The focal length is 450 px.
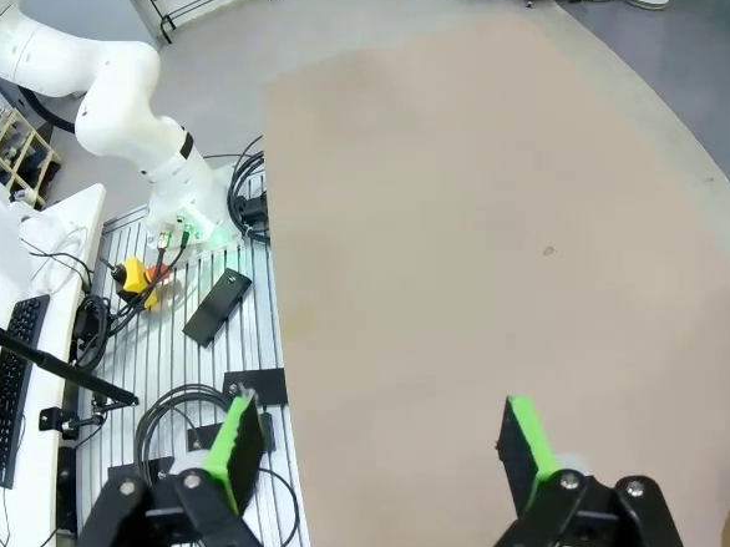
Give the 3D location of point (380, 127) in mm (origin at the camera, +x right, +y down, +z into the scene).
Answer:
(26, -242, 713)

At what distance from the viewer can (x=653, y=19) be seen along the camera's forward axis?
208.3 centimetres

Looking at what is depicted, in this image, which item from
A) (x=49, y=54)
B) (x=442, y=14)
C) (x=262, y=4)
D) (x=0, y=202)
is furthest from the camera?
(x=262, y=4)

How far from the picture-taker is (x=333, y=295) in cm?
56.7

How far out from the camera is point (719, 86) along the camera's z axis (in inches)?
67.16

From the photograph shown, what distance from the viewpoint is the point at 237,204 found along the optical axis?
2.802 feet

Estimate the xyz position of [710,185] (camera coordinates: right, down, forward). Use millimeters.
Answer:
(1457, -379, 1445)

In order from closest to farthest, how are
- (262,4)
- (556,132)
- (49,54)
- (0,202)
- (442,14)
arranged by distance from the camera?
(49,54) < (556,132) < (0,202) < (442,14) < (262,4)

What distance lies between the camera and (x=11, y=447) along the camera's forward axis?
634 mm

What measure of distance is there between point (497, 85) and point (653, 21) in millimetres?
2448

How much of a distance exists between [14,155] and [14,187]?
23.3cm

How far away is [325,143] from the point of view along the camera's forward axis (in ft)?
2.378

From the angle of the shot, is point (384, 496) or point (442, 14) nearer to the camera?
point (384, 496)

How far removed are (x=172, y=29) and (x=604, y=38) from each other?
11.524 ft

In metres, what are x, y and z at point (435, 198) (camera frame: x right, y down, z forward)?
(0.098, -0.104, 0.607)

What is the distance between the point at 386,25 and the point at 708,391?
267.9 cm

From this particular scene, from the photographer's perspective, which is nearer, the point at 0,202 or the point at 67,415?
the point at 67,415

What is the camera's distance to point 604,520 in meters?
0.082

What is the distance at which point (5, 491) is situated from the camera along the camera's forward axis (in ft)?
1.971

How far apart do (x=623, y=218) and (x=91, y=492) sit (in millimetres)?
983

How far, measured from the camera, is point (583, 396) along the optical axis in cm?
42.7

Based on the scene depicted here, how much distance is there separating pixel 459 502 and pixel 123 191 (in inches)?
97.63
